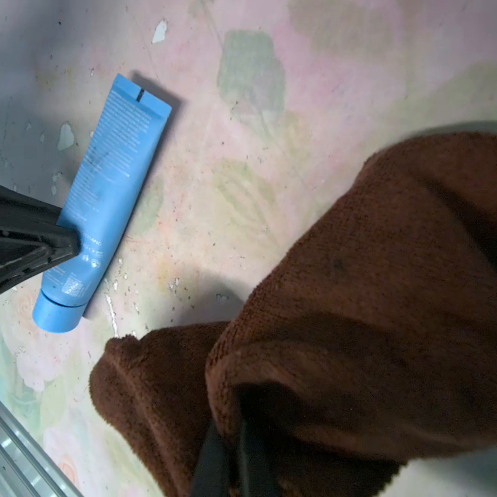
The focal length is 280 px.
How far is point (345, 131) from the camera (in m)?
0.109
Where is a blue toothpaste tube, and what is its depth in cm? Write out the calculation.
Location: (107, 183)
Endpoints: (49, 331), (144, 92)
Apparent size = sqrt((144 - 49)**2 + (331 - 92)**2) = 257 px
Real size ~ 15.1 cm
Depth = focal length * real size / apparent size = 280 * 15.1 / 257 = 16.5 cm
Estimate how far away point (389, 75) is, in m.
0.101
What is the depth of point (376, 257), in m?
0.080
